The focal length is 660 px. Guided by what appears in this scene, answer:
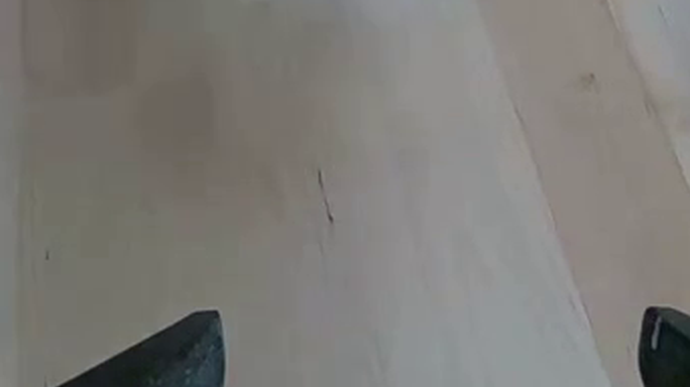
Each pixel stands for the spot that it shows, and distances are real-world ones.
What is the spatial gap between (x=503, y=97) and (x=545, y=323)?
8.5 centimetres

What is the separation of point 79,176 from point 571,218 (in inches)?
7.05

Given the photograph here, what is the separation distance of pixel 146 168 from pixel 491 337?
0.455 feet

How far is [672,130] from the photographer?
22.8 centimetres

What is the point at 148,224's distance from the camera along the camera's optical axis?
0.777ft

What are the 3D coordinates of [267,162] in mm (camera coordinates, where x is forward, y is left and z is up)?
(242, 28, 11)

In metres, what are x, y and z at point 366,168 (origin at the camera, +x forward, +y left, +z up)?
(0.236, -0.008, 0.009)

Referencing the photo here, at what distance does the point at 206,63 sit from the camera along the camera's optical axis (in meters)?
0.265

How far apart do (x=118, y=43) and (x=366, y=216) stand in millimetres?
131

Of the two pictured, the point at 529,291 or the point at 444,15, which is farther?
the point at 444,15

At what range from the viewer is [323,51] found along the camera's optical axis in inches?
10.28

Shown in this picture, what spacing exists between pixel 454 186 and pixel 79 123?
147 mm

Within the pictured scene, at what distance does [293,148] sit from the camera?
24.4 cm

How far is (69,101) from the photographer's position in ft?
0.871

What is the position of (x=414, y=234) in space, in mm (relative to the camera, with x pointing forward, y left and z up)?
(223, -24, -14)

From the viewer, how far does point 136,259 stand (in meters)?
0.232

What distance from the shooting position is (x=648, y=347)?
0.101 metres

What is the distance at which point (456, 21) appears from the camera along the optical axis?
0.853 feet

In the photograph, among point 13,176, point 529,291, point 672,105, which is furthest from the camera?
point 13,176

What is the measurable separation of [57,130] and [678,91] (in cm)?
23.4

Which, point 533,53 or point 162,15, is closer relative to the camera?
point 533,53

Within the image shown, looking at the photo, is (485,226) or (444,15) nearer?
(485,226)

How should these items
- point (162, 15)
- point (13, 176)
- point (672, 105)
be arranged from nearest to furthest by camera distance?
point (672, 105)
point (13, 176)
point (162, 15)
